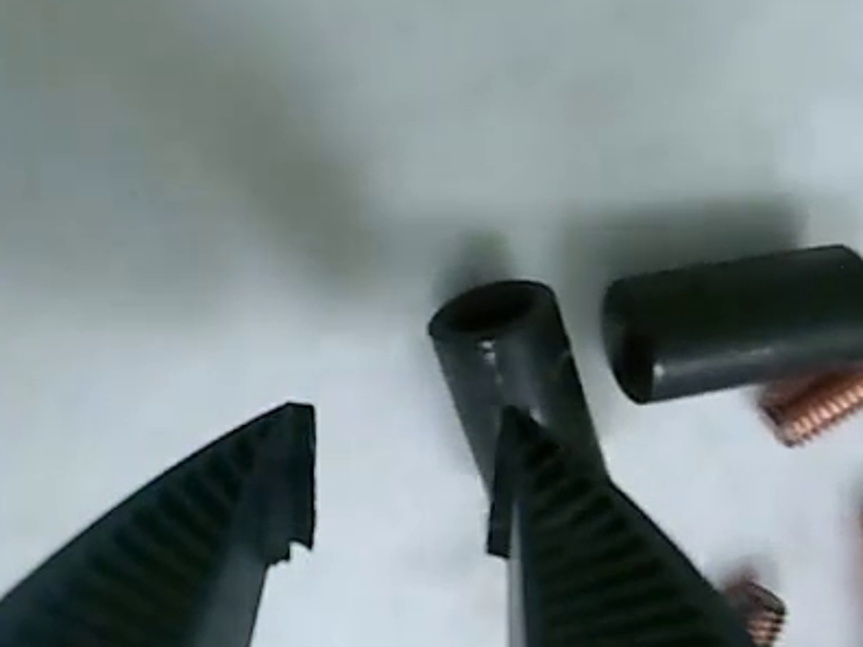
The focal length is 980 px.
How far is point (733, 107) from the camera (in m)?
0.141
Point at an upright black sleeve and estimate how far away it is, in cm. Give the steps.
Position in the image: (497, 334)
Edge pixels: (454, 400), (571, 358)
Apparent size = √((571 - 454)² + (400 - 358)²) = 124 px
True size ≈ 1.7 cm
Distance from the camera = focal length · true size / apparent size = 980 · 1.7 / 124 = 13.4 cm
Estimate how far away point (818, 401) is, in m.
0.152
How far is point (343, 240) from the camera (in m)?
0.136
